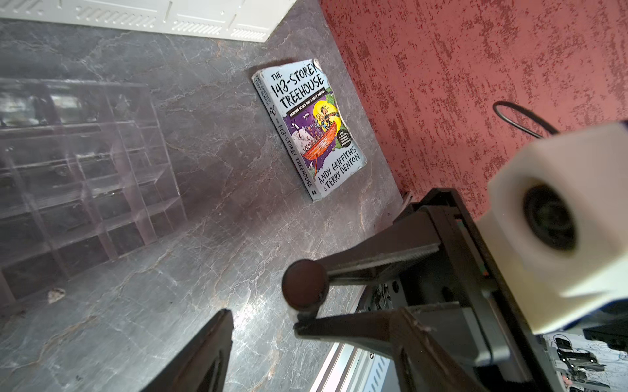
What's the straight distance from the surface at column 467, row 334 over to the surface at column 287, row 201? Answer in centimetres. Just the number.
=> 24.9
How far into the scene is the surface at column 327, row 350, counting from the camera? Answer in centimetres. Just the number.
=> 30.3
How far back from the lens is the surface at column 338, row 189? Answer in centimetres. Just the number.
=> 41.1
For this photo, is the surface at column 213, row 321 or the surface at column 287, row 201 closer to the camera?
=> surface at column 213, row 321
